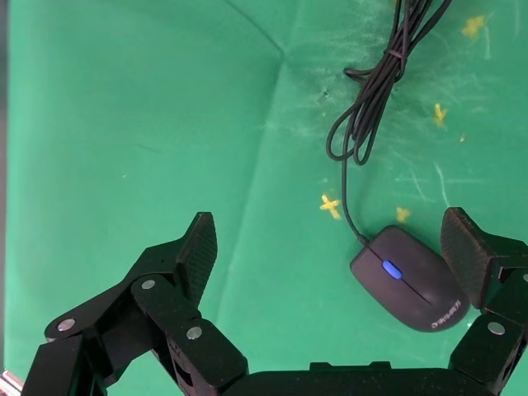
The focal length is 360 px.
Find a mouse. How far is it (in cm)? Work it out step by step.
Location: (401, 271)
Edge pixels: (368, 242), (457, 322)
Apparent size = sqrt((457 - 368)**2 + (322 - 242)**2) = 120 px
Physical size ~ 9.7 cm
Depth = focal length * physical size / apparent size = 360 * 9.7 / 120 = 29.1 cm
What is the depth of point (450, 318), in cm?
28.4
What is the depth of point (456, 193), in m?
0.28
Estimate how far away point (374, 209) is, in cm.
27.5
